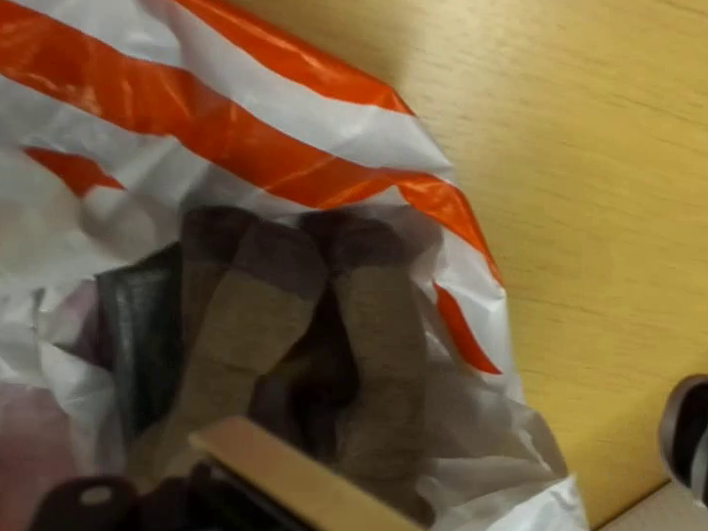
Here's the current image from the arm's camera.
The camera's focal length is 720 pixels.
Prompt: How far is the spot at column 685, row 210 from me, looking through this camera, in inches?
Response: That's 12.4in.

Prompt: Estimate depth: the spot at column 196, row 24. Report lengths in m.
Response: Approximately 0.219m.

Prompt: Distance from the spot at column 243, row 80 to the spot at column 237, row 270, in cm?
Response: ~6.0cm

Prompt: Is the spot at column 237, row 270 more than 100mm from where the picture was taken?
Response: Yes.

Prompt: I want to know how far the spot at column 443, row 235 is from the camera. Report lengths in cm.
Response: Looks like 25.1cm.

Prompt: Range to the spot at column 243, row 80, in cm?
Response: Somewhere near 22.8cm.

